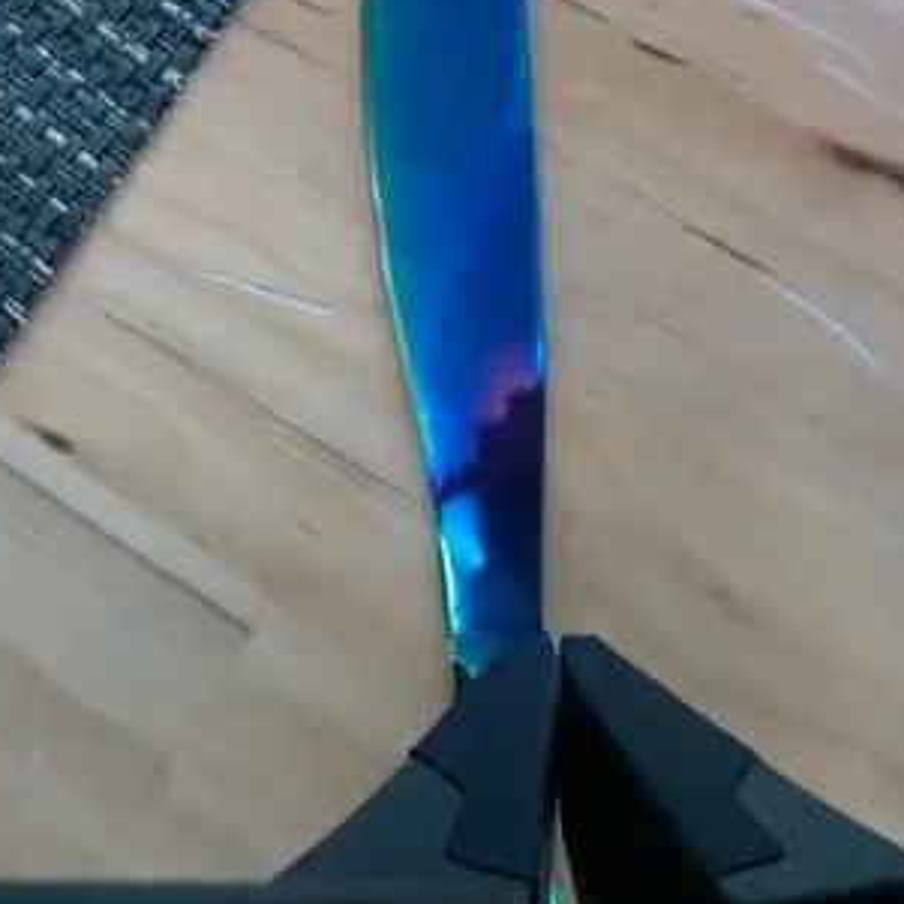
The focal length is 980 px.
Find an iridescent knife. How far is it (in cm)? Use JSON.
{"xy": [445, 28], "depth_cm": 12.7}
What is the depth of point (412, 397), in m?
0.13
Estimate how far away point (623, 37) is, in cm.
12.4
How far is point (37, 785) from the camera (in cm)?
14.2
